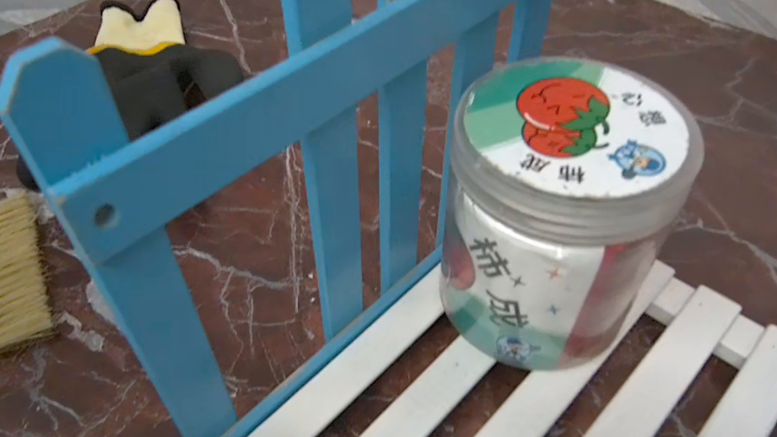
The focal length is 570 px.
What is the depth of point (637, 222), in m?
0.180
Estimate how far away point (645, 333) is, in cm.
26.3
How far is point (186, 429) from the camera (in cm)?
20.7
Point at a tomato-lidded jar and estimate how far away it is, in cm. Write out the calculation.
Location: (579, 152)
Endpoints: (451, 169), (656, 253)
Size in pixels = sqrt((656 - 451)^2 + (253 - 169)^2) = 222 px
Real size: about 7.4 cm
Distance from the camera = focal length * real size / size in pixels = 570 * 7.4 / 222 = 19.0 cm
